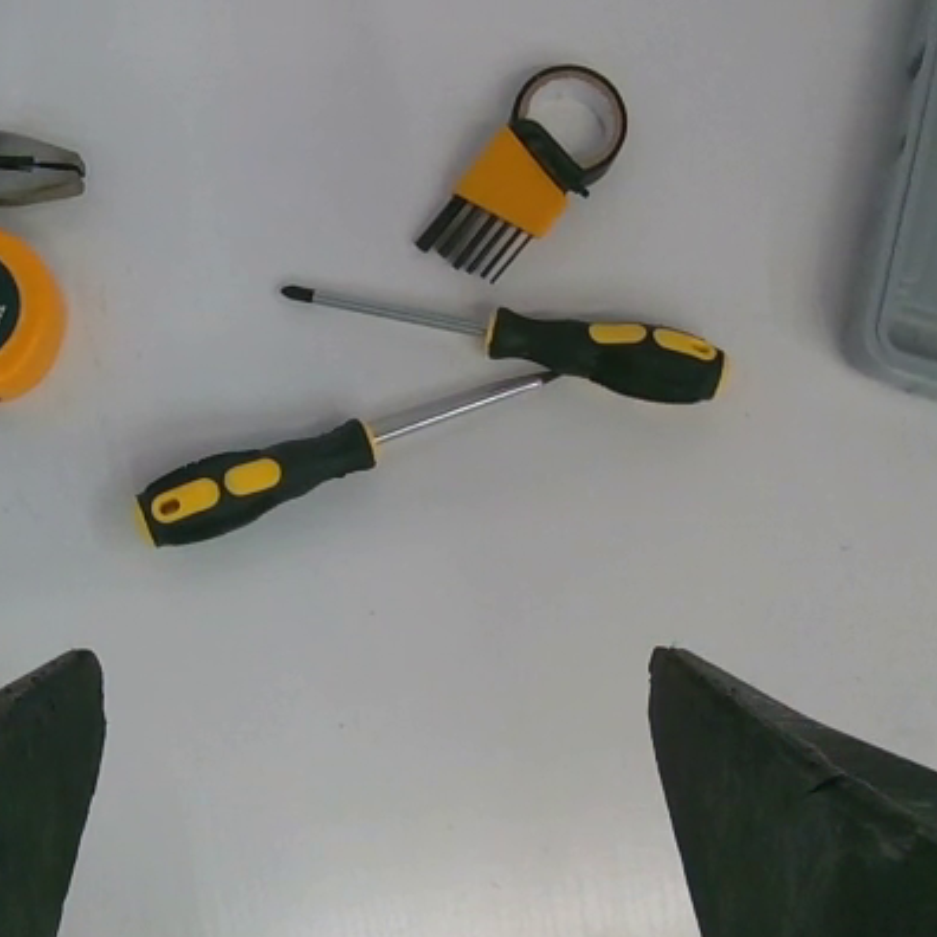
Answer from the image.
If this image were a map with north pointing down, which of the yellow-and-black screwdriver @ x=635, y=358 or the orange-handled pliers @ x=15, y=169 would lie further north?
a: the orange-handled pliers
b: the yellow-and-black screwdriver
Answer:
b
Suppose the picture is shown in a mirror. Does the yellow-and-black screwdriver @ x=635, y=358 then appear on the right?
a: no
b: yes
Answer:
a
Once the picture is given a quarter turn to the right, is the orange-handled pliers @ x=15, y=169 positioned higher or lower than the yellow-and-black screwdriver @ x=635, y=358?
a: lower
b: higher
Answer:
b
